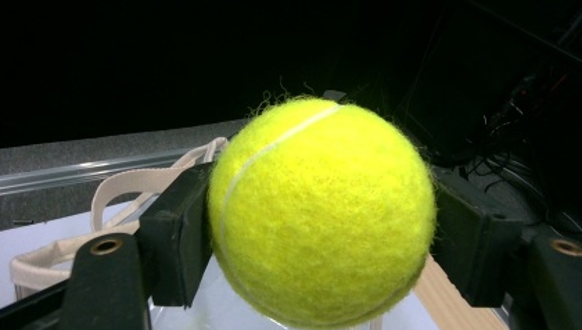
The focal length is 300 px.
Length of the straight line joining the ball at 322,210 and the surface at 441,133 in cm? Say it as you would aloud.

one hundred fifty-nine centimetres

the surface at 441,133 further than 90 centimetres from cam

yes

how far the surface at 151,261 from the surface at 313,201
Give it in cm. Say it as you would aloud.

four centimetres

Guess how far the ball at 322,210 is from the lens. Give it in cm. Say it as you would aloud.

seven centimetres

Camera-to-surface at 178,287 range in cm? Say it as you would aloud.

seven centimetres

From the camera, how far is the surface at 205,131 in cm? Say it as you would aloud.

one hundred thirty-four centimetres

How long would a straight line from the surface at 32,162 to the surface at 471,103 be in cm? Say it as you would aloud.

one hundred seventy-nine centimetres

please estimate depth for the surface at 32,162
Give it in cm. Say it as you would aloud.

one hundred twelve centimetres

